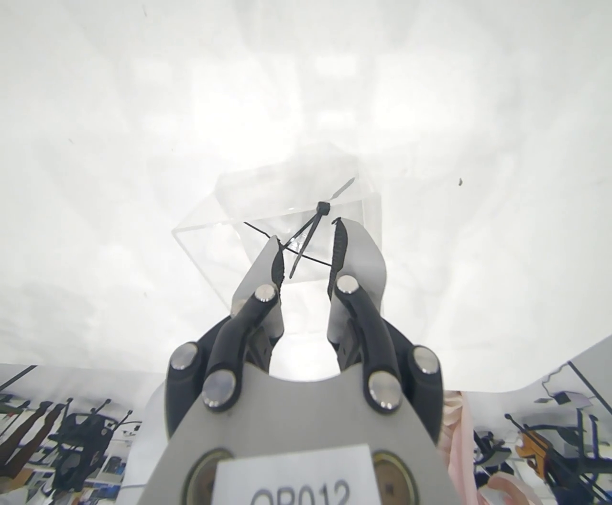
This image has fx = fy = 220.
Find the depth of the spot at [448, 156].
Approximately 4.3 inches.

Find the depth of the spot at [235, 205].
Approximately 5.2 inches.

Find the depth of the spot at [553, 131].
Approximately 3.9 inches.

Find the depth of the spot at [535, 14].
Approximately 3.0 inches.

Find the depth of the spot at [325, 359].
Approximately 10.0 inches.

